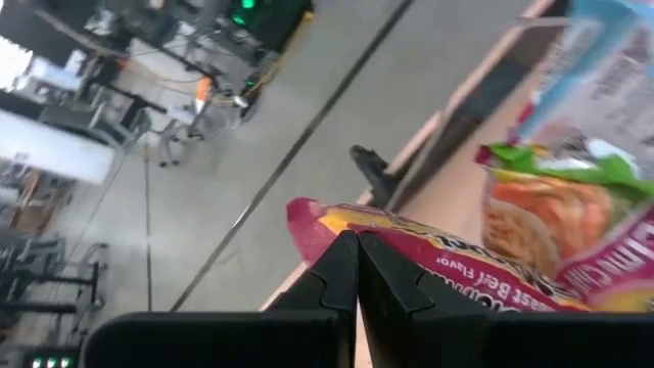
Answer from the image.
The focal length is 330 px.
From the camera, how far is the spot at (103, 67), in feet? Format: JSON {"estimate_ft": 9.1}
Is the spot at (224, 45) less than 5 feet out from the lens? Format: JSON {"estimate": false}
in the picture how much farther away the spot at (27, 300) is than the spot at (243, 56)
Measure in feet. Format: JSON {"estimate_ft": 3.7}
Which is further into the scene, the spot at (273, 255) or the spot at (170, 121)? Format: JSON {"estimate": "spot at (170, 121)"}
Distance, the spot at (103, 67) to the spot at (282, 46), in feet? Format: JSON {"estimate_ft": 5.1}
